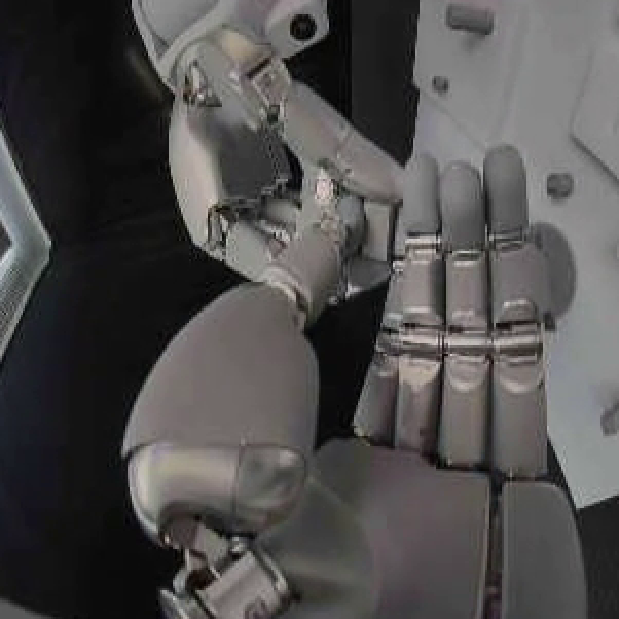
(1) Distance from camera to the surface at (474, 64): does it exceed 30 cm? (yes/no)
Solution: No
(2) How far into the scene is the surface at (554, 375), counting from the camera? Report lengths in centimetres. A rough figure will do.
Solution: 17 cm
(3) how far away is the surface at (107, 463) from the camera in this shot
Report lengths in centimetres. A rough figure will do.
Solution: 70 cm
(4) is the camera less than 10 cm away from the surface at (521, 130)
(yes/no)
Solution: No
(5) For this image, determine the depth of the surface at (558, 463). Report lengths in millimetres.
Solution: 168 mm
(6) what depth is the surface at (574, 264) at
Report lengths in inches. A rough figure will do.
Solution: 5 in
